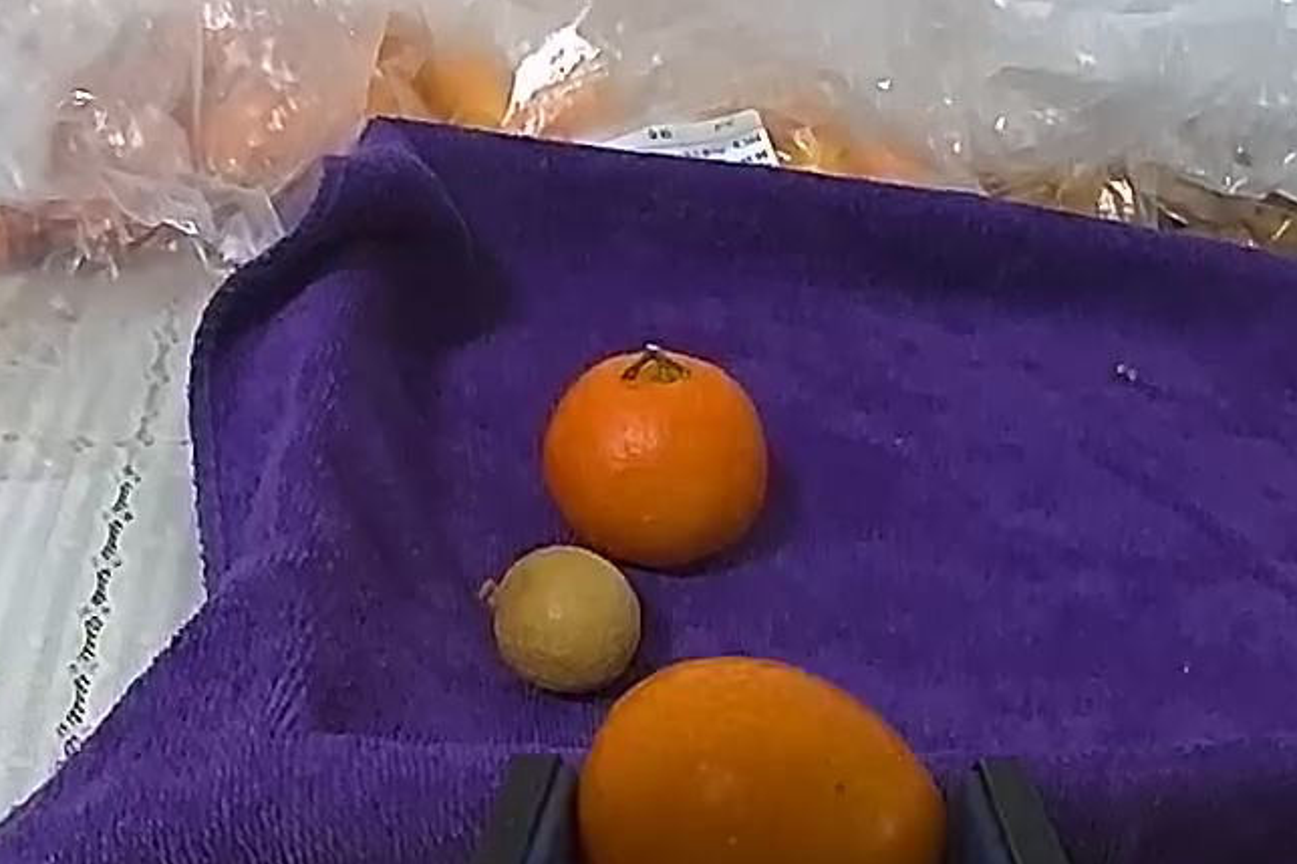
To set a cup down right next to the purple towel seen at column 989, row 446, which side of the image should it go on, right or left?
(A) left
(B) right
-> (B) right
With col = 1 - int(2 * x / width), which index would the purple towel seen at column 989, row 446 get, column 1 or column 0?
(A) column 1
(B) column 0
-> (B) column 0
